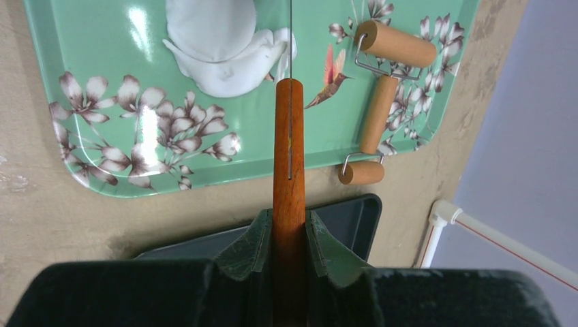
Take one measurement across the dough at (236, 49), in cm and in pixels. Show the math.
Real span ≈ 9.2 cm
Opposite edges: (169, 49), (283, 49)
Apparent span = 283 − 169 = 114 px
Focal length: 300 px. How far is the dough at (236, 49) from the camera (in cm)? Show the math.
Depth = focal length × real span / apparent span = 300 × 9.2 / 114 = 24.2 cm
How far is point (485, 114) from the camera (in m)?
0.541
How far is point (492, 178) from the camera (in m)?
0.567
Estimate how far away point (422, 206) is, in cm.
55.2
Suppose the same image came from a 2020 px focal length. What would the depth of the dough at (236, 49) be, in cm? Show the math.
Depth = focal length × real span / apparent span = 2020 × 9.2 / 114 = 163.0 cm
